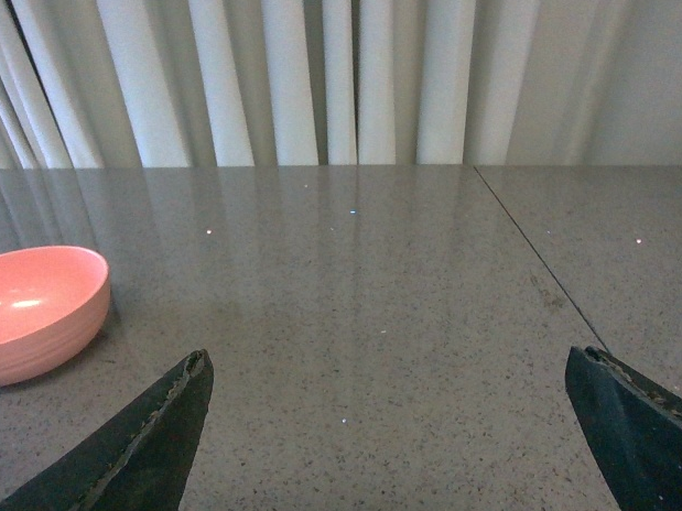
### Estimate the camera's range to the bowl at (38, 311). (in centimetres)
Roughly 36.3 cm.

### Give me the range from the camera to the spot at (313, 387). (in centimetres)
It's 29.6 cm away.

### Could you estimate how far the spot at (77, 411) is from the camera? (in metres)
0.280 m from the camera.

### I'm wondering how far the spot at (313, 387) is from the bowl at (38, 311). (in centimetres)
About 24.8 cm, straight-line.

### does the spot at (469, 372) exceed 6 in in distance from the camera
Yes.

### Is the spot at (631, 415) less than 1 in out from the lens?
No.

